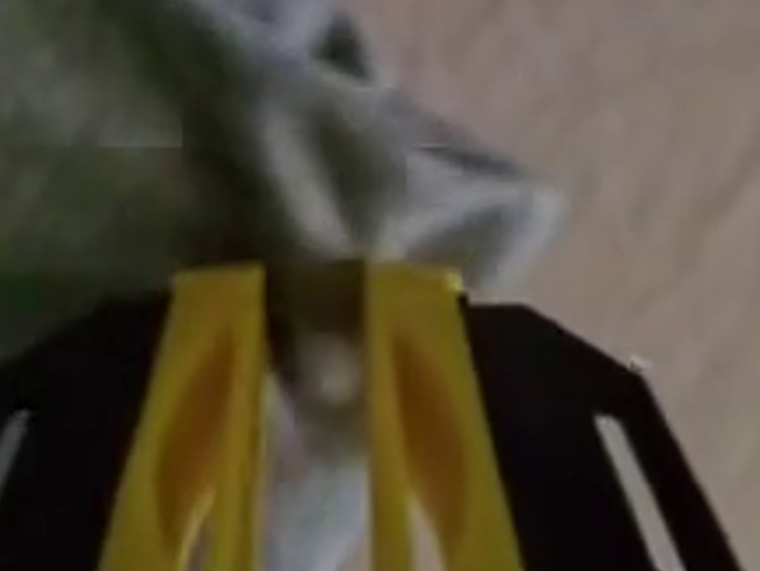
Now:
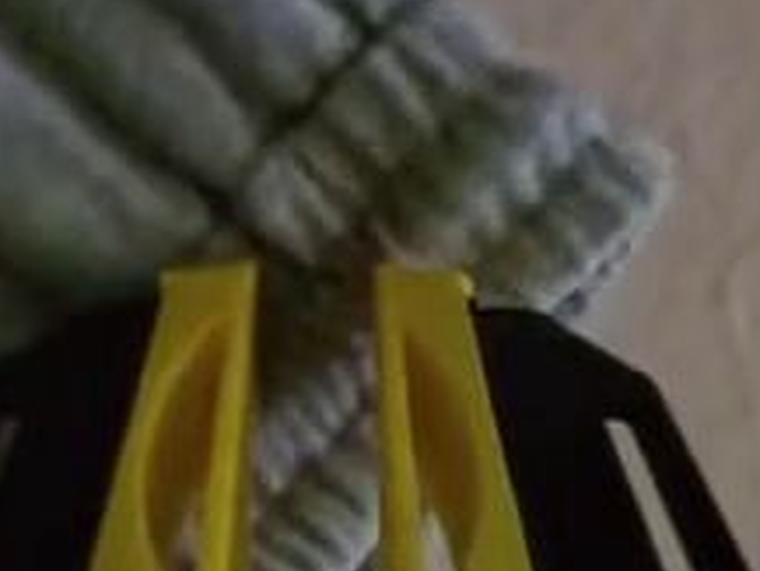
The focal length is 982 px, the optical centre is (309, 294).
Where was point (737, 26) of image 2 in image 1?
[651, 51]
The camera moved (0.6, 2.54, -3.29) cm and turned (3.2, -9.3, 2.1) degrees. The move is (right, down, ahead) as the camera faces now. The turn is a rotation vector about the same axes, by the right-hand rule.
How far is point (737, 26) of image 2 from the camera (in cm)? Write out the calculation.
In image 1: (651, 51)
Lens distortion: too large to triangulate
Depth: about 30.8 cm
